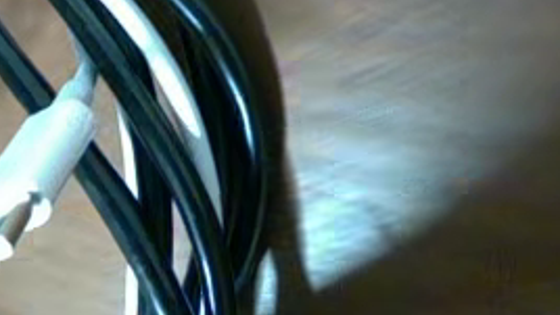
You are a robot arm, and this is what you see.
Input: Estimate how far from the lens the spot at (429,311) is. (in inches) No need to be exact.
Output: 3 inches
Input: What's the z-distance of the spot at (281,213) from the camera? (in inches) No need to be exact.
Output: 4 inches
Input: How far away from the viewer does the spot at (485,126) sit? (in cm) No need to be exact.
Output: 8 centimetres
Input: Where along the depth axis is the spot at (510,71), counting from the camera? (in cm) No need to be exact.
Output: 8 centimetres
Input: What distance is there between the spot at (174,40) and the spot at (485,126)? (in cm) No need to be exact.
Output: 4 centimetres
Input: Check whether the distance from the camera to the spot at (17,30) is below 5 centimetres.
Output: no
